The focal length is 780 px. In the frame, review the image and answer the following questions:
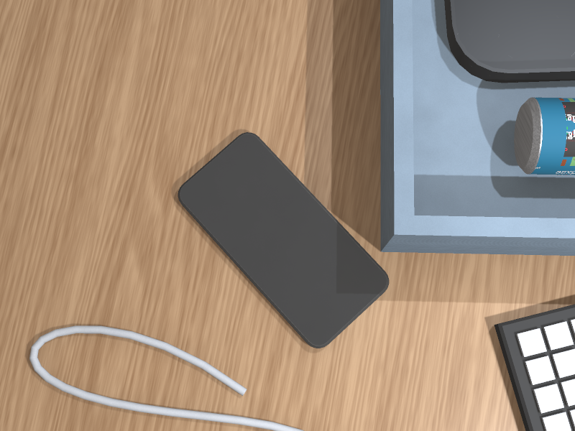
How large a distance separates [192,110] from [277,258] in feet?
0.422

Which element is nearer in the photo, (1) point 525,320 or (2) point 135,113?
(1) point 525,320

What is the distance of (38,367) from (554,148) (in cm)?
38.0

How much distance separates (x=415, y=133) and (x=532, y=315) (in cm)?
15.3

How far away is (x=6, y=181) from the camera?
0.566 meters

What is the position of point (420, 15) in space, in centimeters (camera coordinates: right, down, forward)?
(10.1, -15.1, 58.6)

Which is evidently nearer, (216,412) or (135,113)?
(216,412)

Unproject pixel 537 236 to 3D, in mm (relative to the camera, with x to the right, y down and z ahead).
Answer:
(155, 13, 481)

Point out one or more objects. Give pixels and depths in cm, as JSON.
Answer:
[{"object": "phone", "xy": [283, 239], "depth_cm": 54.9}]

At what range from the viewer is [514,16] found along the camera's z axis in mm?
582

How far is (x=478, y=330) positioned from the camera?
0.544 metres

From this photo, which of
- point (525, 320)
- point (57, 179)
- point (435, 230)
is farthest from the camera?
point (57, 179)

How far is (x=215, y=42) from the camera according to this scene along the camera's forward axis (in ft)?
1.922

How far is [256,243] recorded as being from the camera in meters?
0.548

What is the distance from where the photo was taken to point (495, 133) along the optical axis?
0.568 metres

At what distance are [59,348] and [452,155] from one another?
0.312 metres

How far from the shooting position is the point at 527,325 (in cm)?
53.1

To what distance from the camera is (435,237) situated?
0.488 metres
